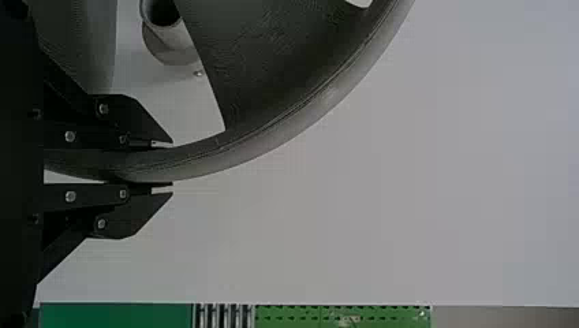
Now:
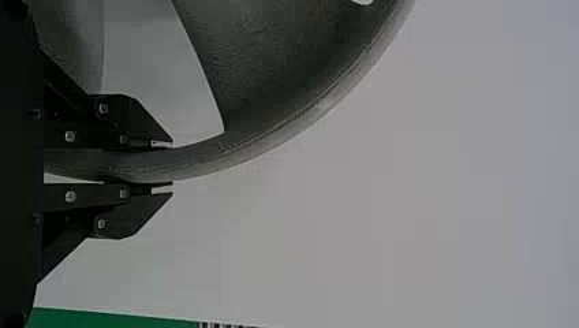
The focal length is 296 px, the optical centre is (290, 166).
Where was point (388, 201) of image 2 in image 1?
[339, 202]
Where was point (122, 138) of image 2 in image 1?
on the gripper
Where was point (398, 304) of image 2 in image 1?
[353, 277]
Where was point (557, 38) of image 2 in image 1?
[442, 84]
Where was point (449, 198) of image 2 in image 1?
[382, 197]
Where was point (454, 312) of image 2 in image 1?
[393, 280]
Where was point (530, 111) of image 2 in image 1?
[430, 133]
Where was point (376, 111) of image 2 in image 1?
[325, 139]
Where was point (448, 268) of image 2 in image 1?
[386, 247]
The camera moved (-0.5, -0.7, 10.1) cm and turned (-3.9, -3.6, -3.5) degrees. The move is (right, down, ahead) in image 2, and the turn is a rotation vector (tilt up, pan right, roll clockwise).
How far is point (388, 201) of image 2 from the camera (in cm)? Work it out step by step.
Same point in image 1: (339, 202)
Lens distortion: small
Without the rotation = (339, 202) rotated by (3.9, 3.6, 3.5) degrees = (356, 186)
Parallax in x = 356 - 388 = -32 px
Pixels from centre = 356 - 290 = 66 px
Depth = (focal length * move right - pixels from centre * move ahead) / parallax = (296 * (-0.5) - 66 * 10.1) / (-32) = (-148 - 666.6) / (-32) = -814.6 / (-32) = 25.5 cm
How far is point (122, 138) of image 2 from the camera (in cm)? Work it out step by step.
Same point in image 1: it moves with the camera, so can't triangulate
Depth by eye ≈ 12.4 cm
